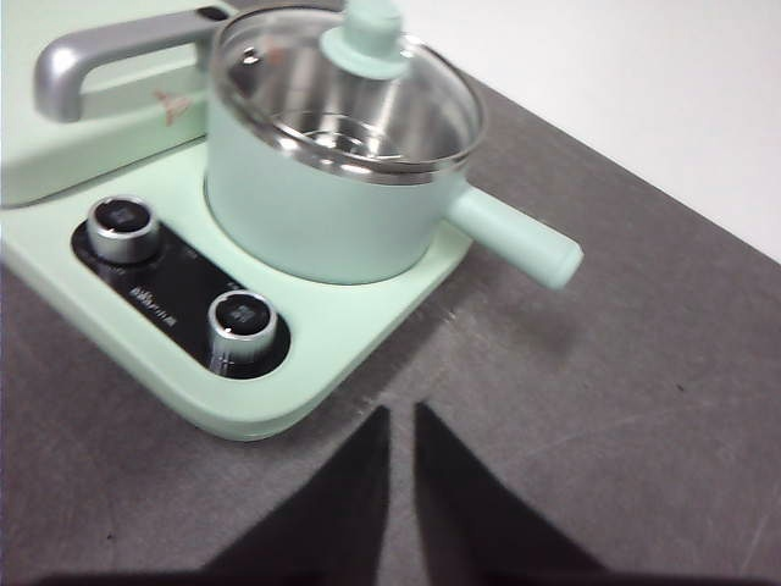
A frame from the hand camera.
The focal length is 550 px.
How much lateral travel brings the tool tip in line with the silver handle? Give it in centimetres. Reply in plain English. Close to 16.9 centimeters left.
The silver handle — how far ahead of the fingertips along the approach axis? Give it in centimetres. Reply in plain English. I'd say 20.4 centimeters.
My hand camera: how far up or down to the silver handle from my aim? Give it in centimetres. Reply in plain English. About 8.3 centimeters up.
